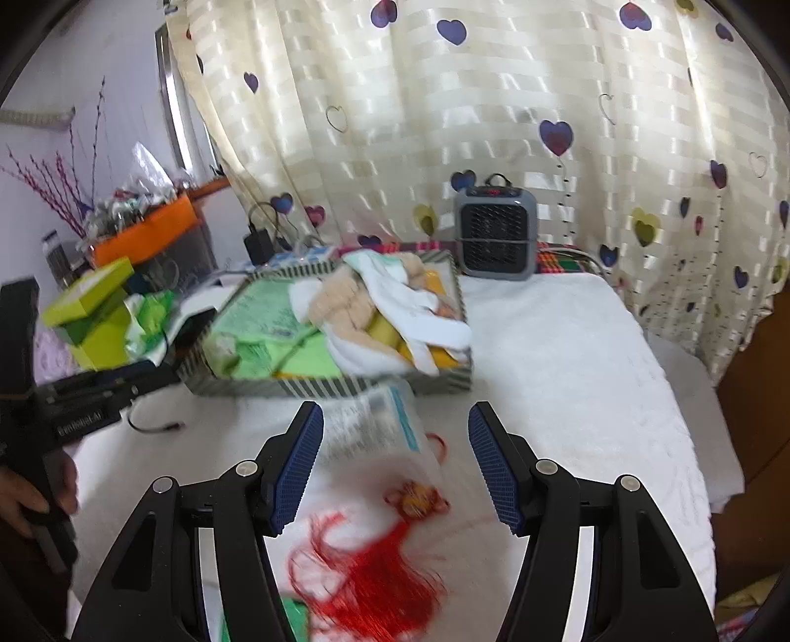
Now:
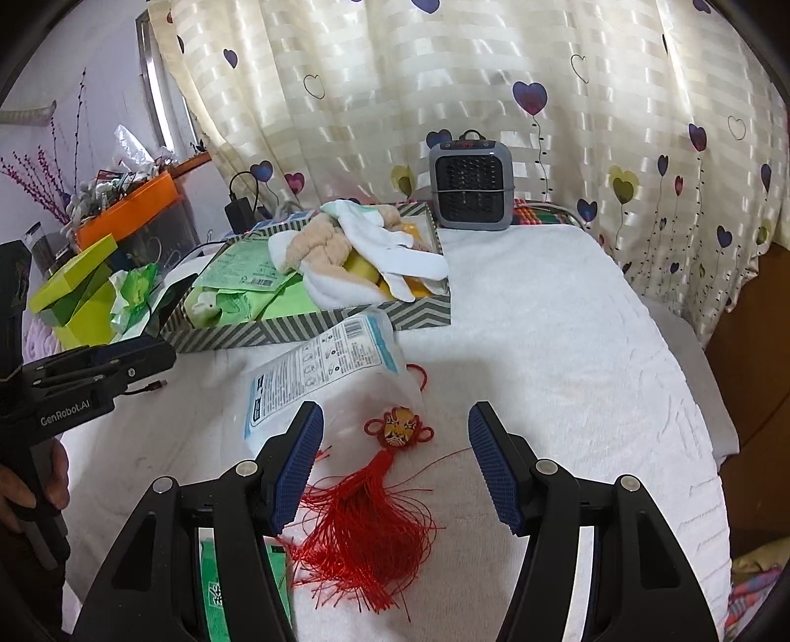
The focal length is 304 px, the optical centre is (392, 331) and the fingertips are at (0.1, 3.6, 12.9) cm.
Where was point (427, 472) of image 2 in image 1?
[442, 541]
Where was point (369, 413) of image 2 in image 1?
[389, 484]
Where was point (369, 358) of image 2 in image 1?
[391, 437]
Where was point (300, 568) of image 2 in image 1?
[320, 620]
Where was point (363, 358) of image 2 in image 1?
[386, 437]
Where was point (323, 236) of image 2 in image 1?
[346, 296]
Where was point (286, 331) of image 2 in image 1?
[307, 393]
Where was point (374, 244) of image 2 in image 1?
[397, 306]
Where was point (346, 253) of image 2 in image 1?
[370, 315]
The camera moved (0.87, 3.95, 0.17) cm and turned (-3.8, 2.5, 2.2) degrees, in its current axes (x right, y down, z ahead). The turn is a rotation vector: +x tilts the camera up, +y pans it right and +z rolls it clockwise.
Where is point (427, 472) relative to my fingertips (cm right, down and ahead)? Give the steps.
Same point in image 1: (442, 541)
Lens distortion: too large to triangulate
Depth by eye ≈ 17.6 cm
Right of the camera ≈ 2.2 cm
Down from the camera ≈ 8.9 cm
From the fingertips = (right, down, depth) - fingertips = (2.2, 8.9, 17.6) - (0.1, 3.6, 12.9) = (2.1, 5.3, 4.7) cm
Would the fingertips close on that exact spot? no
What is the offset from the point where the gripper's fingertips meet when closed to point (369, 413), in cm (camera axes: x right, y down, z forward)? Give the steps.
Same point in image 1: (389, 484)
Lens distortion: too large to triangulate
Depth by eye ≈ 19.8 cm
Right of the camera ≈ -1.6 cm
Down from the camera ≈ 5.5 cm
From the fingertips = (right, down, depth) - fingertips = (-1.6, 5.5, 19.8) - (0.1, 3.6, 12.9) = (-1.7, 1.9, 6.9) cm
Would the fingertips close on that exact spot? no
